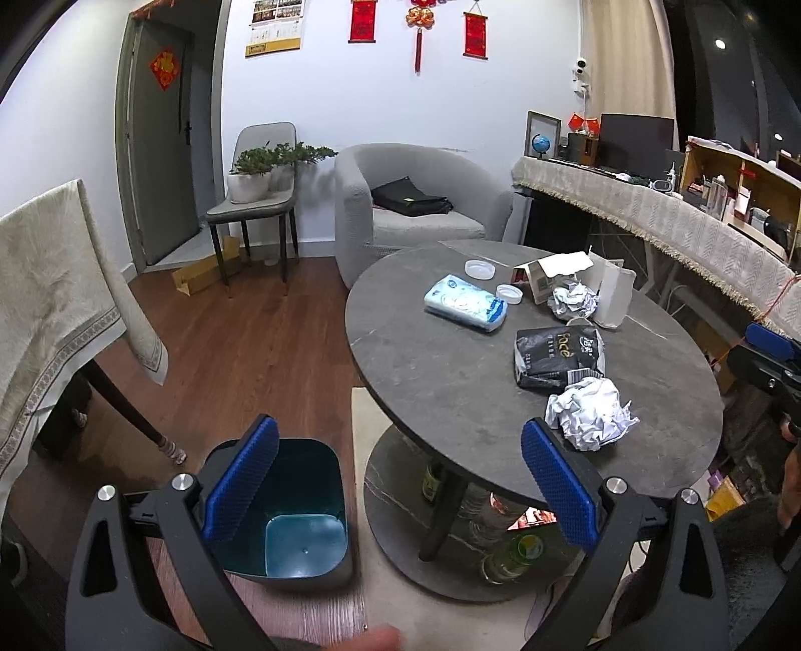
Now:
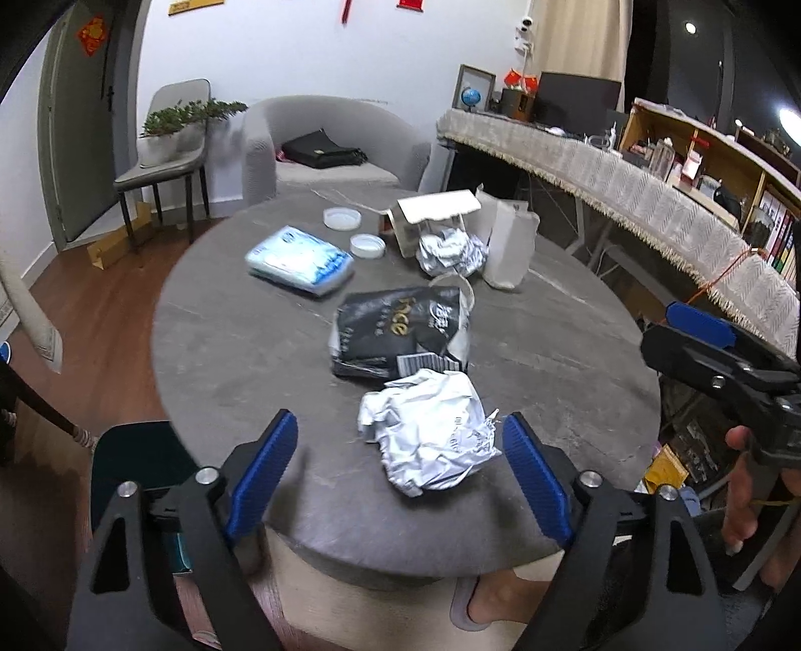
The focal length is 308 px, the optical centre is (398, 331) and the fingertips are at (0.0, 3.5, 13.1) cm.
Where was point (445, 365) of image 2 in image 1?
[595, 376]
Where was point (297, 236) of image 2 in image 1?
[458, 283]
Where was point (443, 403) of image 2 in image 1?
[603, 396]
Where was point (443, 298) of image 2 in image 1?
[585, 333]
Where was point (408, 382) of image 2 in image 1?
[579, 385]
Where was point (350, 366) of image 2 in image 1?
[535, 379]
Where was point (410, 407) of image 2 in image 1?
[585, 399]
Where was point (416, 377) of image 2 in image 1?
[584, 381]
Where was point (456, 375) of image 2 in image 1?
[606, 380]
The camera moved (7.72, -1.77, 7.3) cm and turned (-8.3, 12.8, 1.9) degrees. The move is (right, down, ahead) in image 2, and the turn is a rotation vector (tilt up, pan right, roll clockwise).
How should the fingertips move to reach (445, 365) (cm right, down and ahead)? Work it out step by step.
Match in image 1: (595, 376)
Lens distortion: too large to triangulate
Depth by eye ≈ 15.0 cm
Right of the camera = (x − centre x) × depth / focal length = (445 − 398) × 15.0 / 308 = 2.3 cm
Down from the camera = (y − centre y) × depth / focal length = (365 − 331) × 15.0 / 308 = 1.7 cm
Offset = (right, down, depth) − fingertips = (2.3, 1.7, 15.0) − (0.0, 3.5, 13.1) = (2.3, -1.8, 1.9) cm
If I closed now, would that point be between the fingertips? no
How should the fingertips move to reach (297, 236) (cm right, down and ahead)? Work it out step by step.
Match in image 1: (458, 283)
Lens distortion: too large to triangulate
Depth by eye ≈ 24.4 cm
Right of the camera ≈ -8.6 cm
Down from the camera ≈ -8.1 cm
Offset = (right, down, depth) − fingertips = (-8.6, -8.1, 24.4) − (0.0, 3.5, 13.1) = (-8.6, -11.6, 11.3) cm
If I closed now, would that point be between the fingertips? no
